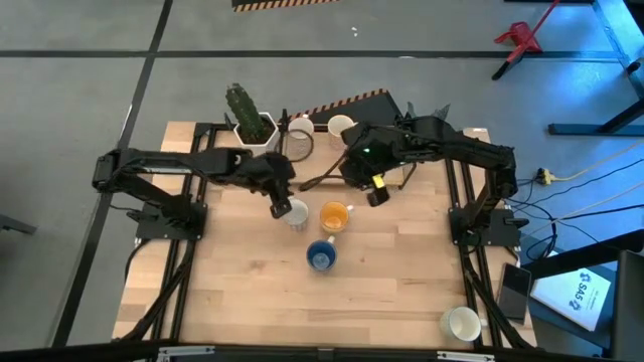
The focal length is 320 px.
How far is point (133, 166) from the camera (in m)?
0.651
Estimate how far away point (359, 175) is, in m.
0.654
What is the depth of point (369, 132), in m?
0.567
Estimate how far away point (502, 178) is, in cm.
65.0
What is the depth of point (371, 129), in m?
0.565
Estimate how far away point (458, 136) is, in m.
0.592
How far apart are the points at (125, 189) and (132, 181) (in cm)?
3.4
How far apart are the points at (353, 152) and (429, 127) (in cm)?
18.7
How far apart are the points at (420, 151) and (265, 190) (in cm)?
40.0
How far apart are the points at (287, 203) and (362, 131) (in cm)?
29.7
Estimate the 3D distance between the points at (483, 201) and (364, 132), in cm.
41.5
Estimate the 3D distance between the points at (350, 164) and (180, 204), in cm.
53.4
